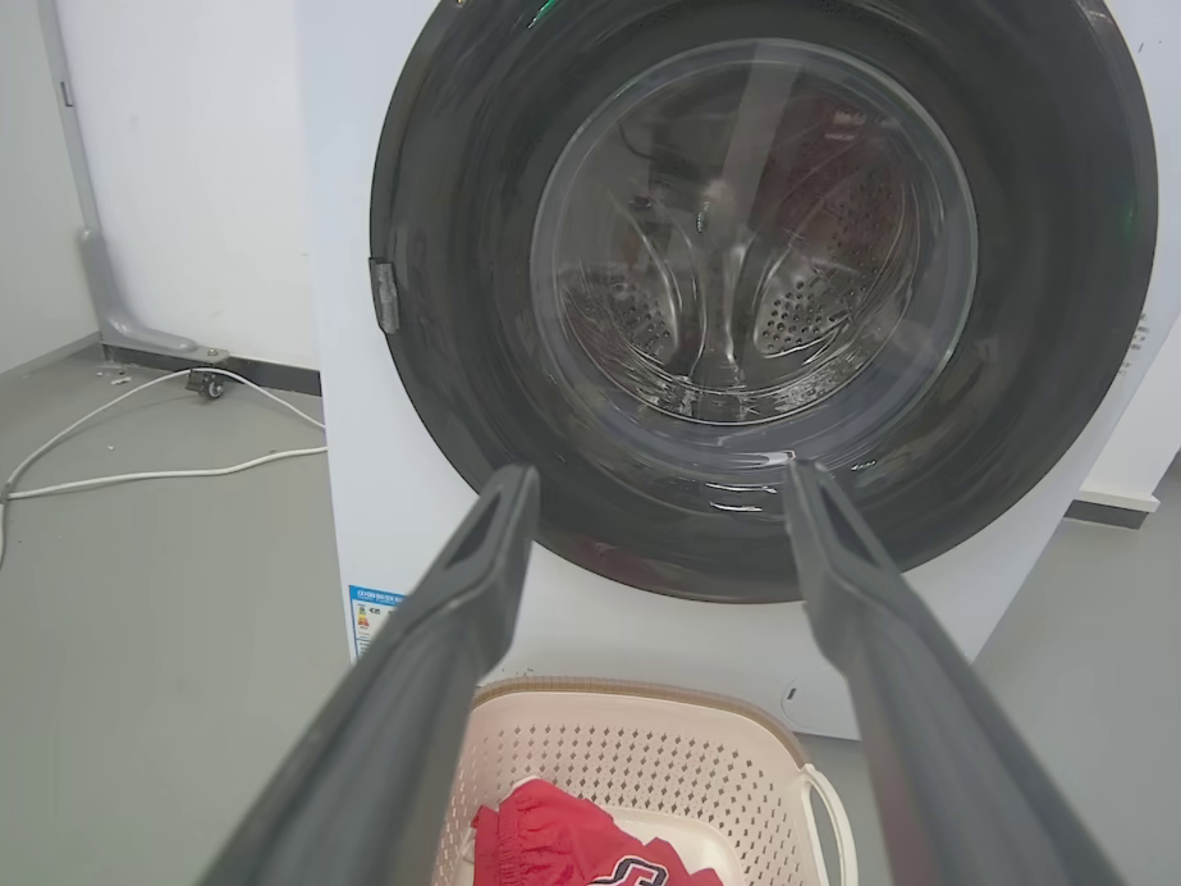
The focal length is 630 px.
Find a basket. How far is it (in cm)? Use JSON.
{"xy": [627, 756], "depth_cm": 56.1}
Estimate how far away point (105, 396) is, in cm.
103.5
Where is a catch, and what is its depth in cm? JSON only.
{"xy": [383, 295], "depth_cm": 40.3}
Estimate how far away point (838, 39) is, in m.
0.348
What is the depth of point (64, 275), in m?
0.975
